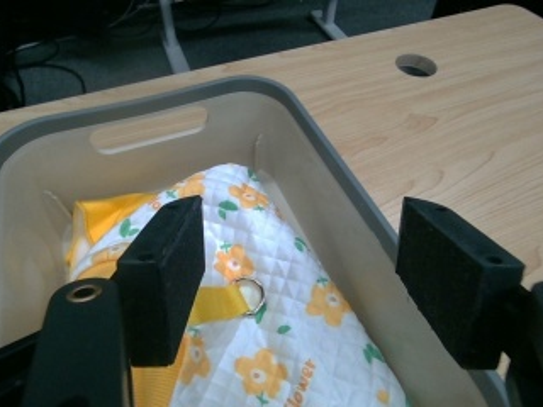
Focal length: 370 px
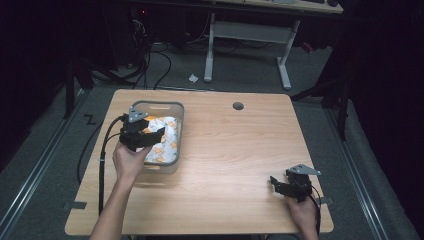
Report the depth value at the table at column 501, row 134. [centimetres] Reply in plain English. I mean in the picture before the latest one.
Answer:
The camera is separated from the table at column 501, row 134 by 37.1 centimetres.
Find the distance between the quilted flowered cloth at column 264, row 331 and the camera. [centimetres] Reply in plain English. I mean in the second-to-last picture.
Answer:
The scene depth at the quilted flowered cloth at column 264, row 331 is 22.1 centimetres.
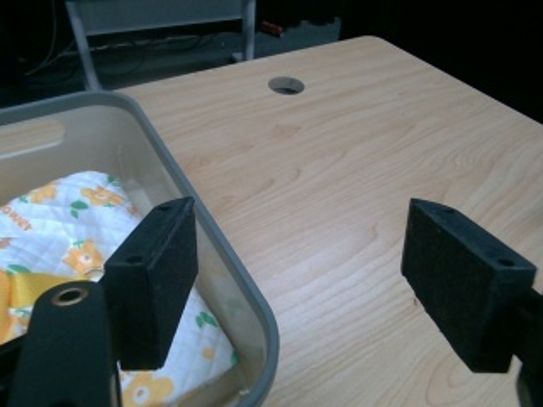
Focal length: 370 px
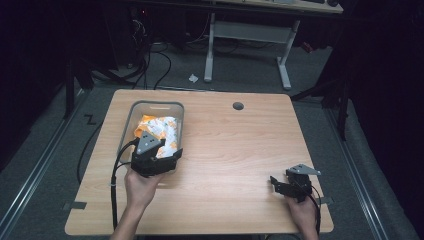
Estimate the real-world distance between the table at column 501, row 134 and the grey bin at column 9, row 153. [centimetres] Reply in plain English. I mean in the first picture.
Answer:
The actual distance between the table at column 501, row 134 and the grey bin at column 9, row 153 is close to 41.9 centimetres.
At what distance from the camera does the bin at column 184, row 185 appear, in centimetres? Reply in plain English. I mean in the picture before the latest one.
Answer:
Seen from the camera, the bin at column 184, row 185 lies at a depth of 22.6 centimetres.
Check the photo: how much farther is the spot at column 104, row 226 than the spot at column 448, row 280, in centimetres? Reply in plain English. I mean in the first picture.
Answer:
From the viewpoint, the spot at column 104, row 226 is farther than the spot at column 448, row 280 by approximately 17.3 centimetres.
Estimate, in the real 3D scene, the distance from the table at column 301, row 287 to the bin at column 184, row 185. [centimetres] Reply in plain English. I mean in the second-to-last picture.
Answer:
Measured in 3D, the distance from the table at column 301, row 287 to the bin at column 184, row 185 is 12.3 centimetres.
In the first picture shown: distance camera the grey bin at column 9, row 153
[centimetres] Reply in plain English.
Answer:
From the lens, the grey bin at column 9, row 153 is about 21.6 centimetres away.
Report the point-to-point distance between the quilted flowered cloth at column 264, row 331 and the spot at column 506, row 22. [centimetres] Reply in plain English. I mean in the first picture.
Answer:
The quilted flowered cloth at column 264, row 331 and the spot at column 506, row 22 are 55.1 centimetres apart.
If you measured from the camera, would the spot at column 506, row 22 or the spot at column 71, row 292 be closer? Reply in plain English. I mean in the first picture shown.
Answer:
Between the spot at column 506, row 22 and the spot at column 71, row 292, the one more in the foreground is the spot at column 71, row 292.
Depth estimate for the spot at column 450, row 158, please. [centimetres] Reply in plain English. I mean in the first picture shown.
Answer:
As far as I can tell, the spot at column 450, row 158 is 34.8 centimetres from the camera.
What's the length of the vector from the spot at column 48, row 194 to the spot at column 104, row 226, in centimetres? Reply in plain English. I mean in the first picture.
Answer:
distance from the spot at column 48, row 194 to the spot at column 104, row 226 is roughly 4.5 centimetres
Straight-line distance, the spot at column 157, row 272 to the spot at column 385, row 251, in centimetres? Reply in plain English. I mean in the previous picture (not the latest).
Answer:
Straight-line distance, the spot at column 157, row 272 to the spot at column 385, row 251: 27.4 centimetres.
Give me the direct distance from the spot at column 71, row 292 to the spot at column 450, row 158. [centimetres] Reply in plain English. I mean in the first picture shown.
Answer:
From the spot at column 71, row 292 to the spot at column 450, row 158 it is 35.3 centimetres.
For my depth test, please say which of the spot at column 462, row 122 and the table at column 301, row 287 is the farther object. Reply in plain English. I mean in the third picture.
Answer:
Depth comparison of the spot at column 462, row 122 and the table at column 301, row 287: the farther is the spot at column 462, row 122.
